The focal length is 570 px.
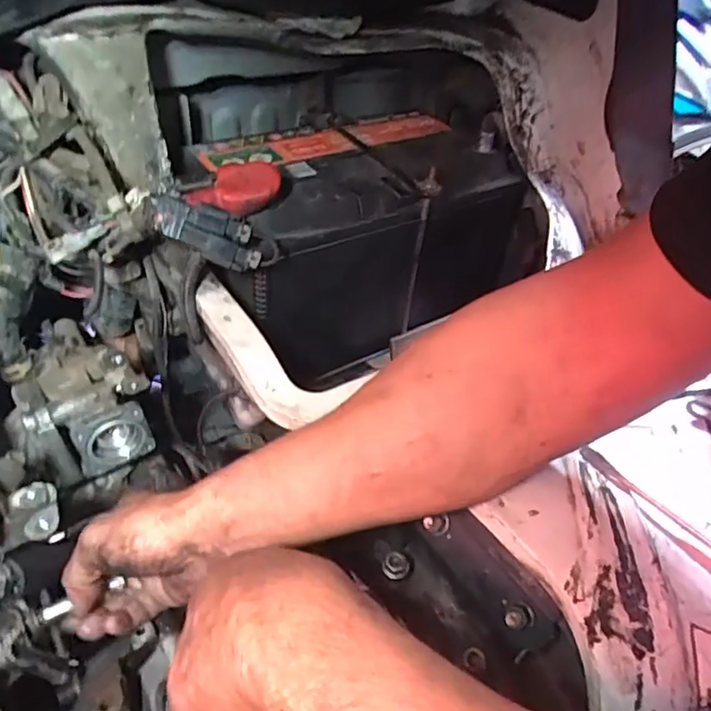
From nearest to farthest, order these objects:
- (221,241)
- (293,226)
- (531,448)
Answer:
(531,448)
(221,241)
(293,226)

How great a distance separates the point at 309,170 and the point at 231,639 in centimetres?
39.5

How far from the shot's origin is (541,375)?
273 mm

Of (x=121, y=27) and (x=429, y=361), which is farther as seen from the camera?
(x=121, y=27)

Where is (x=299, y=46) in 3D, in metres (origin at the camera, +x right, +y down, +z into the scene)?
(-0.050, -0.275, 0.505)

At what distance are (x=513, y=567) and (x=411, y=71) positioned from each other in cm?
57.6

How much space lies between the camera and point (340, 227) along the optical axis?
0.47m

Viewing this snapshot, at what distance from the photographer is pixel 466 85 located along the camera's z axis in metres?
0.66

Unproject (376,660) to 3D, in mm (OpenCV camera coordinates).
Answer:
(8, 112, 208)

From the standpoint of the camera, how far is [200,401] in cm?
73.8

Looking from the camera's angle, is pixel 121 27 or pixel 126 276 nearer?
pixel 121 27

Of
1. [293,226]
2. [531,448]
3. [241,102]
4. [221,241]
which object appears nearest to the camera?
[531,448]

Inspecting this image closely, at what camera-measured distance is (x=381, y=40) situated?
0.54 metres

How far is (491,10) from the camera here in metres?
0.59

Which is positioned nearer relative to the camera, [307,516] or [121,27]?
[307,516]

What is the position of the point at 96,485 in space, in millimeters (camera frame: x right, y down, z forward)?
(-232, 117, 508)

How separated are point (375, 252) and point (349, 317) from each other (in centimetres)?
7.3

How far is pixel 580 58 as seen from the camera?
0.54m

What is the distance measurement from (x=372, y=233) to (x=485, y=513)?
27.0cm

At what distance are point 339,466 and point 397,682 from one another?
0.400 feet

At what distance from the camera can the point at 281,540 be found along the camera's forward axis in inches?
12.94

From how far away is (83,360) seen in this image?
480mm
